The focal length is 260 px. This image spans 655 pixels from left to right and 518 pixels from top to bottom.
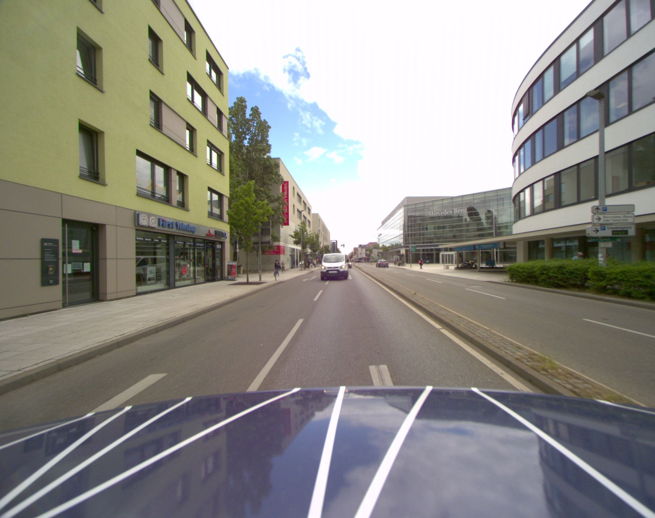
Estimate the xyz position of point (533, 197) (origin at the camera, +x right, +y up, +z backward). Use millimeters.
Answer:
(15402, 4563, -18133)

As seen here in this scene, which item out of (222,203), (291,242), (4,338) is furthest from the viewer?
(291,242)

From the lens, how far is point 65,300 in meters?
8.60

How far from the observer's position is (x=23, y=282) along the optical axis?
7.41m

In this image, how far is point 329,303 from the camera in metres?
9.77

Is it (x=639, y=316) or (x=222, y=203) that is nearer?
(x=639, y=316)

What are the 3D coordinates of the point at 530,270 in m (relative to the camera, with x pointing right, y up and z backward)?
(10.77, -0.63, -12.85)

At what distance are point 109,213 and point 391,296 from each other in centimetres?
1132

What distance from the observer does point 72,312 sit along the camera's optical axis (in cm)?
854

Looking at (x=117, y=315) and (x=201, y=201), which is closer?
(x=117, y=315)

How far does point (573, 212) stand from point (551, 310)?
9.99 metres

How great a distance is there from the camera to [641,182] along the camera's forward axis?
12.2 metres

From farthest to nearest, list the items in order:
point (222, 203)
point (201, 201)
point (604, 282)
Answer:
point (222, 203) → point (201, 201) → point (604, 282)

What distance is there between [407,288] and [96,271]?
44.8 feet

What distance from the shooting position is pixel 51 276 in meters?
7.96

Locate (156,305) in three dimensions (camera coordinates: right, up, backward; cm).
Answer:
(-619, -170, -978)

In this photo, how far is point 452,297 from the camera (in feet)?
37.1

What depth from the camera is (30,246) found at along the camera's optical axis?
7563 mm

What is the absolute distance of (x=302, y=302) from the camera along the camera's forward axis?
10039 millimetres

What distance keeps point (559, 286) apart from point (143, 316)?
16228 millimetres

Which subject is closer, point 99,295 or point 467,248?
point 99,295

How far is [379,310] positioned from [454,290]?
23.4ft

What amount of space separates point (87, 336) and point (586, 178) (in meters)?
24.8
